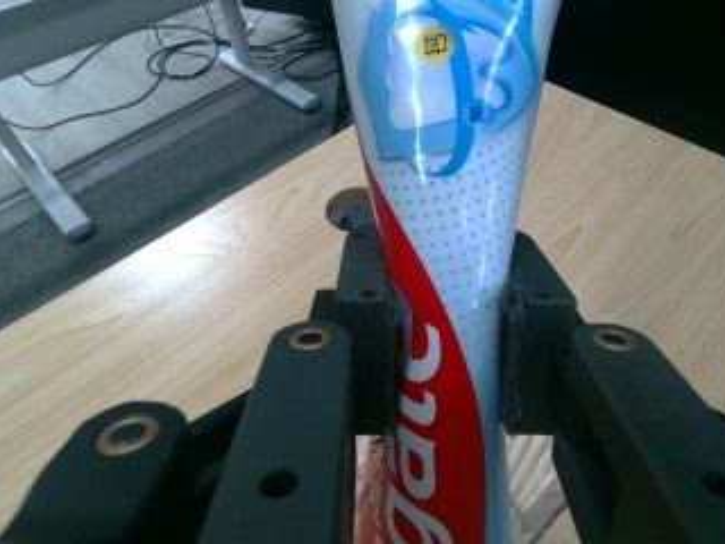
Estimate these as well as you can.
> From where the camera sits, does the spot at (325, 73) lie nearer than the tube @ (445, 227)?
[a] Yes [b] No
[b] No
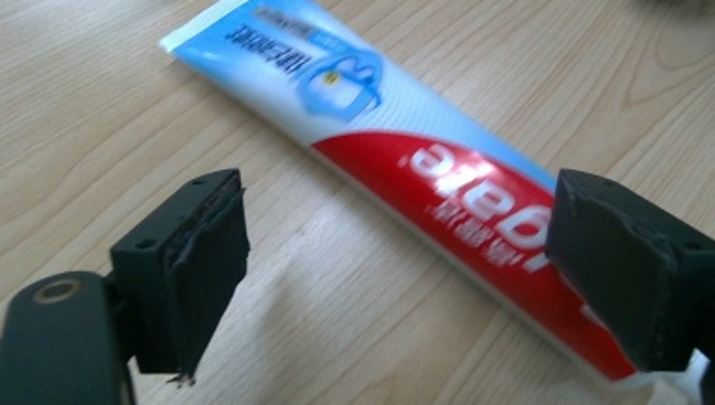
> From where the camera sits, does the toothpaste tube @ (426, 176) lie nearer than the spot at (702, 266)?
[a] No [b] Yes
[a] No
